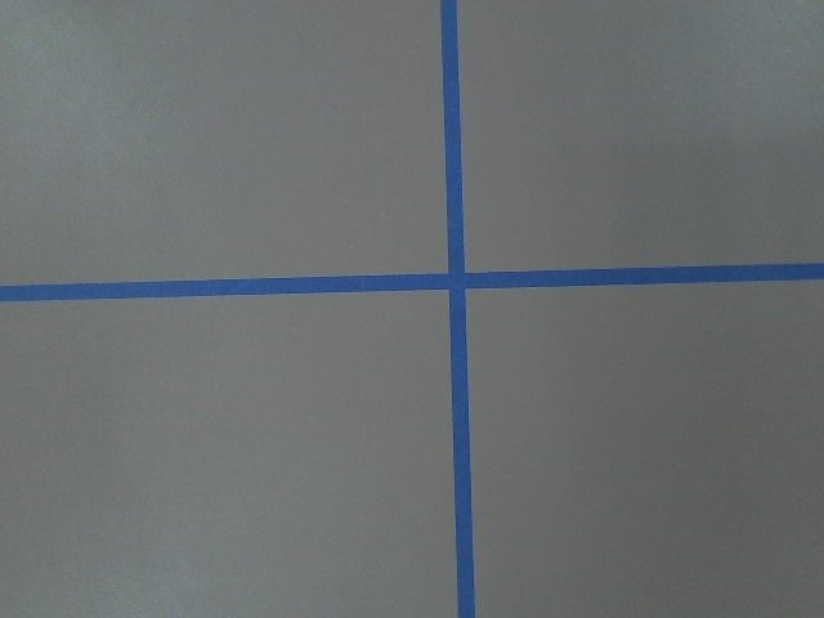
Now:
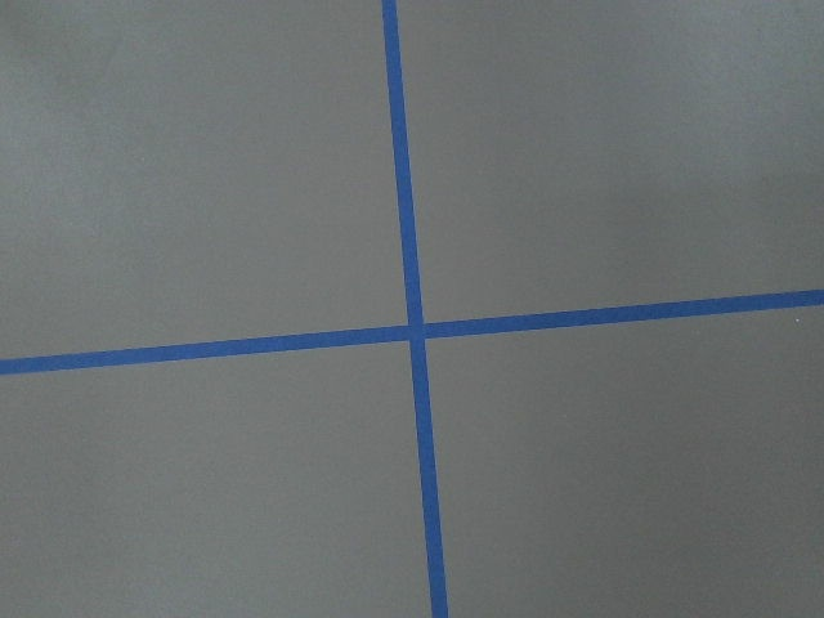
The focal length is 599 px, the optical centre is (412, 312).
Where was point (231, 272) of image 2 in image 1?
[263, 206]
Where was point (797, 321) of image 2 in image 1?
out of view
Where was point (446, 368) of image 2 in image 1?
[486, 322]
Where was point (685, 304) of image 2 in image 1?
[745, 268]
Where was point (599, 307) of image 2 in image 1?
[653, 266]
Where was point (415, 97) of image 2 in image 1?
[470, 26]
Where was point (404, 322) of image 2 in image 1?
[445, 270]
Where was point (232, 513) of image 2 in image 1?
[255, 457]
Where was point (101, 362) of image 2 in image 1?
[122, 293]
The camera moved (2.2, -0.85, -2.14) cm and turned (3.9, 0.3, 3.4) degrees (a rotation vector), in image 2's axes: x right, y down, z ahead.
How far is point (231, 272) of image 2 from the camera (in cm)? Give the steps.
In image 1: (263, 206)
Lens distortion: small
Corrected for the turn = (263, 206) rotated by (-3.9, -0.3, -3.4) degrees = (256, 256)
Disparity in x = 256 − 231 = 25 px
Pixels from centre = 256 − 412 = -156 px
Depth = (focal length × move right − pixels from centre × move ahead) ÷ disparity = (599 × 2.2 − (-156) × (-2.14)) ÷ 25 = (1317.8 − 333.84) ÷ 25 = 983.96 ÷ 25 = 39.4 cm
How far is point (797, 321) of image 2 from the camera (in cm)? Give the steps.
In image 1: out of view, so can't triangulate
Depth by eye ≈ 38.2 cm
